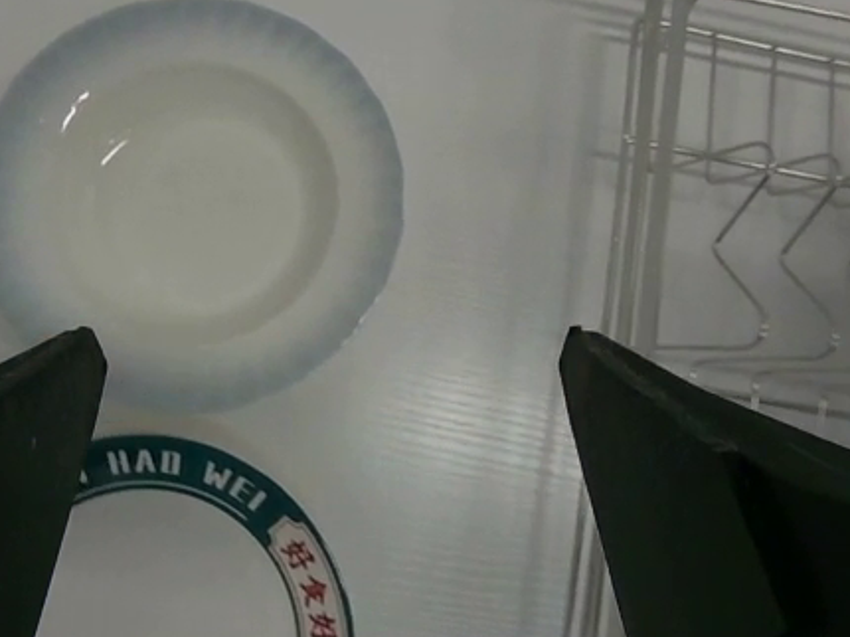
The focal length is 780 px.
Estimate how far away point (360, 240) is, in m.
0.341
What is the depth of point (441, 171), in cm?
36.6
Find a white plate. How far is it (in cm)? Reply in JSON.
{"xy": [190, 173], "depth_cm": 35.3}
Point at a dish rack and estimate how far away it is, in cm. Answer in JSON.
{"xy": [797, 262], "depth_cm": 37.1}
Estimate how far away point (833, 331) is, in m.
0.364
